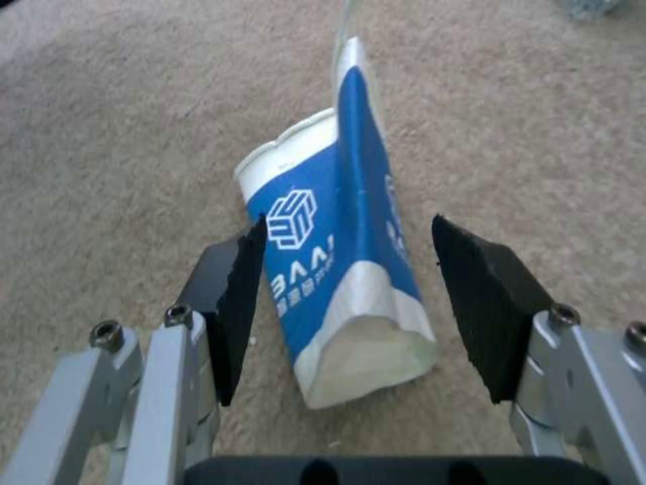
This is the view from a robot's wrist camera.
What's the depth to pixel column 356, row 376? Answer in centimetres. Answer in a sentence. Its depth is about 12.9 centimeters.
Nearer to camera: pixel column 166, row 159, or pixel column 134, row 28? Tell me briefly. Pixel column 166, row 159.
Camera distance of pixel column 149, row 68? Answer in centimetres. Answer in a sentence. Pixel column 149, row 68 sits about 27.1 centimeters away.
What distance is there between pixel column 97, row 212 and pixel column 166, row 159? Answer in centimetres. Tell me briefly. Around 4.6 centimeters.
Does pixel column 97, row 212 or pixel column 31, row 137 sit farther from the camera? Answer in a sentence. Pixel column 31, row 137 sits farther back.
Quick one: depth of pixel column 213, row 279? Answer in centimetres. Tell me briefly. 9.3 centimeters or so.
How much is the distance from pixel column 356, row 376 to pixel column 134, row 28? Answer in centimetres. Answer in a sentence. My estimate is 33.5 centimeters.
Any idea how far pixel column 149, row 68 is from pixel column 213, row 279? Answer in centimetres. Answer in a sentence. That's roughly 24.3 centimeters.
